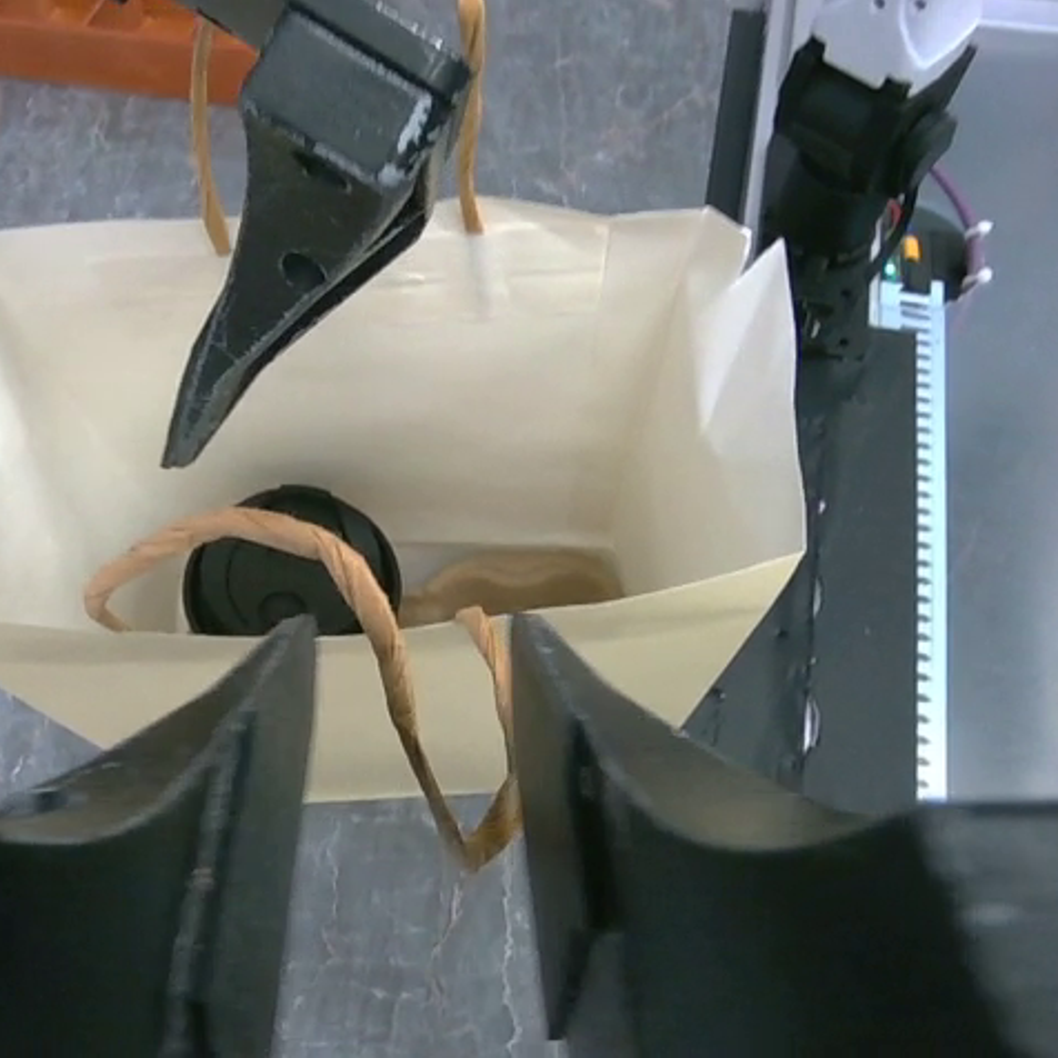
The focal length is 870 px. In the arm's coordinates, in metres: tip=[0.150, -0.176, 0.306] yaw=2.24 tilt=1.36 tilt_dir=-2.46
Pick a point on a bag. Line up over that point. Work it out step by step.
Bag: pixel (563, 378)
Spot straight below the gripper: (460, 858)
Gap right in the image ≈ 0.046 m
Gap up in the image ≈ 0.140 m
Image right, in the arm's axes = (cos(yaw), sin(yaw)) = (cos(2.24), sin(2.24)) = (-0.620, 0.784)
Image up, in the arm's axes = (-sin(yaw), cos(yaw)) = (-0.784, -0.620)
Move = gap right * image right + gap up * image up = 0.046 * (-0.620, 0.784) + 0.140 * (-0.784, -0.620) = (-0.138, -0.051) m
New position = tip + move = (0.150, -0.176) + (-0.138, -0.051) = (0.012, -0.227) m
Distance to move = sqrt((-0.138)^2 + (-0.051)^2) = 0.147 m
Already lined up (within 0.02 m)? 0.147 >= 0.02, so no
